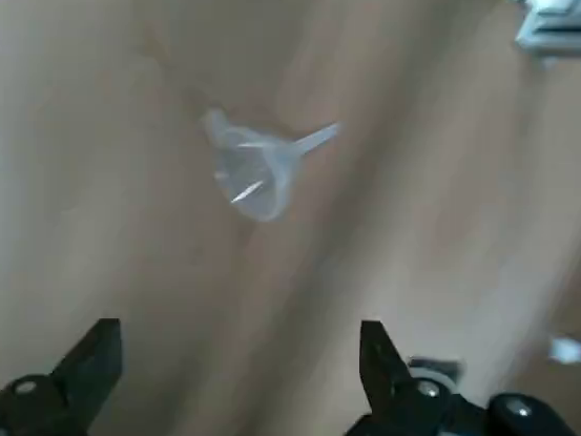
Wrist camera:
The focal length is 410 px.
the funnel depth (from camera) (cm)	40.5
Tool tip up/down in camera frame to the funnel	up
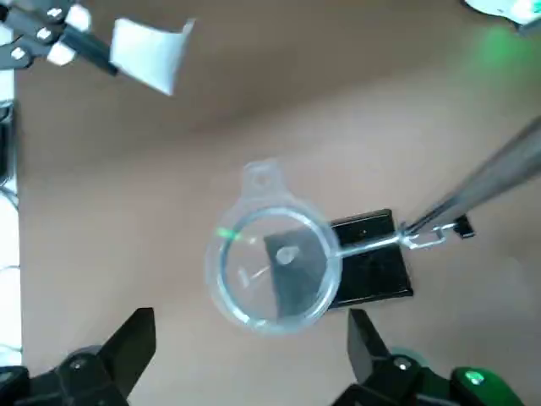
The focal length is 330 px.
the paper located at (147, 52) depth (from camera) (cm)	33.4
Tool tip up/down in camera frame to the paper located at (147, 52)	up
